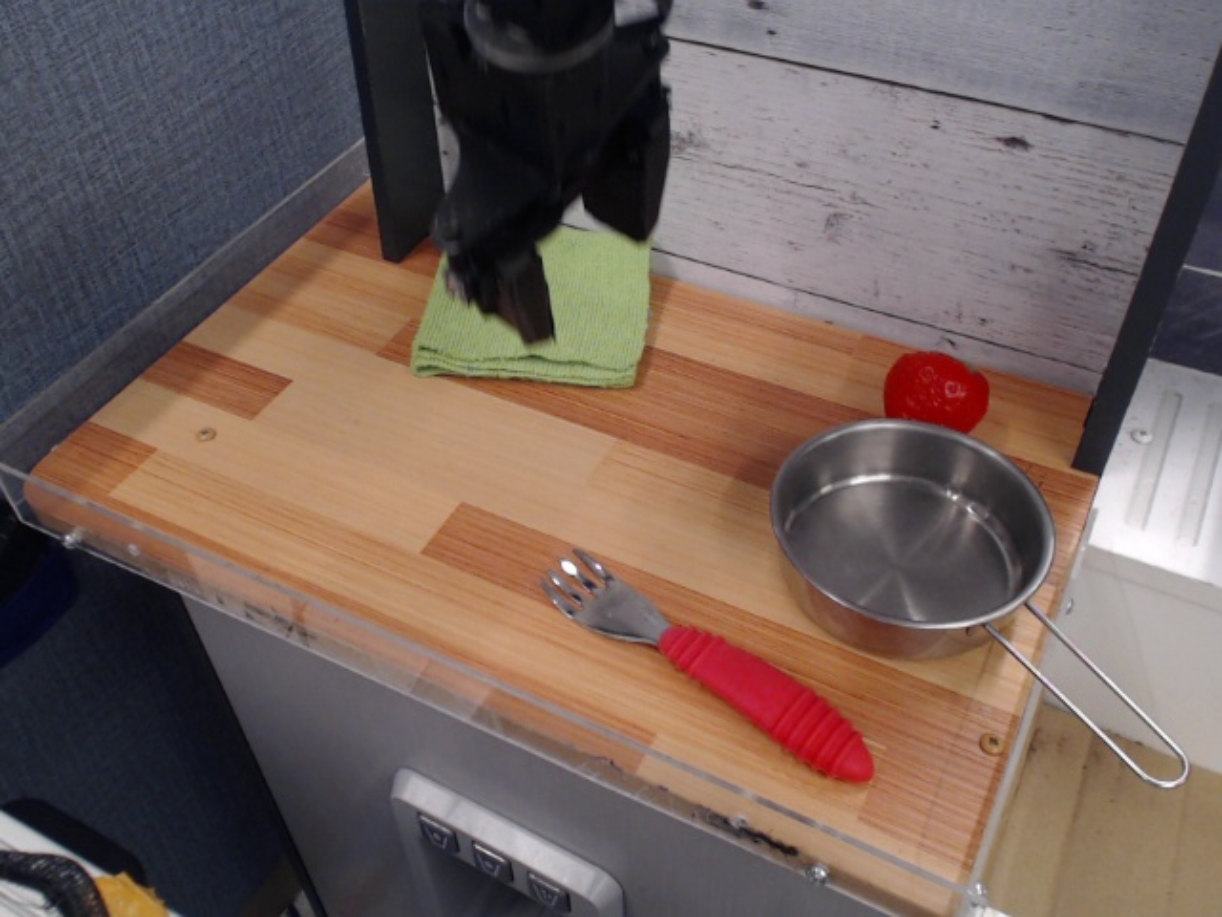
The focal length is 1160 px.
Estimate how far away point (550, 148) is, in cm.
33.0
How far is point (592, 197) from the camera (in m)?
0.413
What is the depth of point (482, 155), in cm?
34.6
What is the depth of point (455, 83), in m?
0.335
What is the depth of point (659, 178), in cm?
39.0
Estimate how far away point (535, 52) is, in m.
0.302
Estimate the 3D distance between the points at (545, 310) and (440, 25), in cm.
9.5
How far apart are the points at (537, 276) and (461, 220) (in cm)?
3.3
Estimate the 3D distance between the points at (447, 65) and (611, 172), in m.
0.079
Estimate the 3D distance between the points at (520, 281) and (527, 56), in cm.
7.1
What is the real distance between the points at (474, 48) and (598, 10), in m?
0.034
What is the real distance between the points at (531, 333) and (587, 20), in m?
0.108
